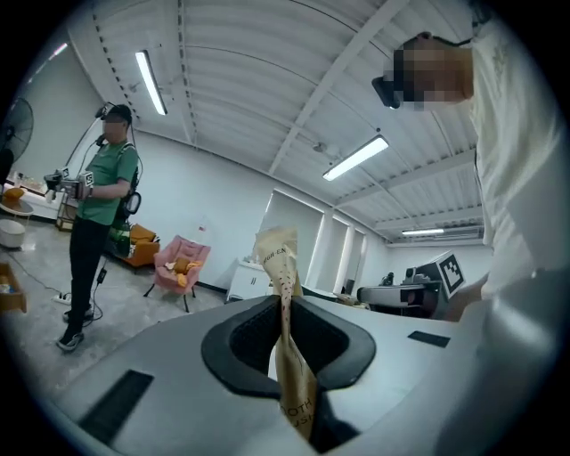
pink chair position in the image ... column 177, row 266
the surface at column 241, row 171 distance from lens ... 3.00 m
